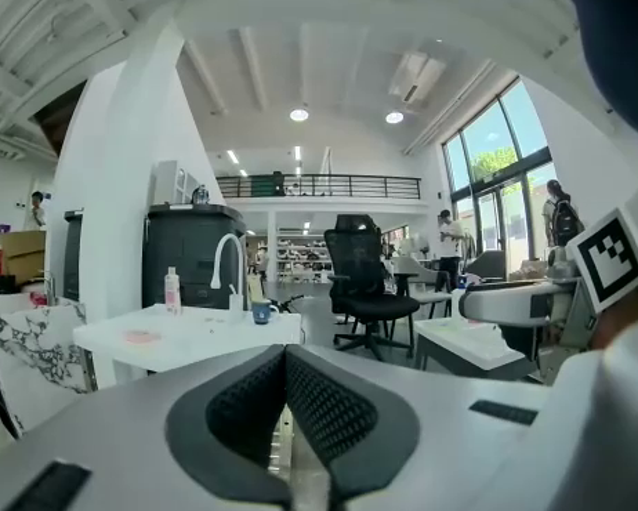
Input: Is it the case that the surface at (311, 123) is closer to the camera than the surface at (124, 87)? Answer in JSON.
Output: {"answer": false}
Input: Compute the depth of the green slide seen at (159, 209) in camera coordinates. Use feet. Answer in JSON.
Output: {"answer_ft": null}
Input: How far back from the lens is the surface at (232, 326), in feet? Answer in JSON.
Output: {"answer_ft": 2.4}
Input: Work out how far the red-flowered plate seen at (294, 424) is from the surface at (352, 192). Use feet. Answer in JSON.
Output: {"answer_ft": null}
Input: The surface at (217, 90) or the cup seen at (260, 312), farther from camera? Answer in JSON.
Output: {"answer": "surface at (217, 90)"}
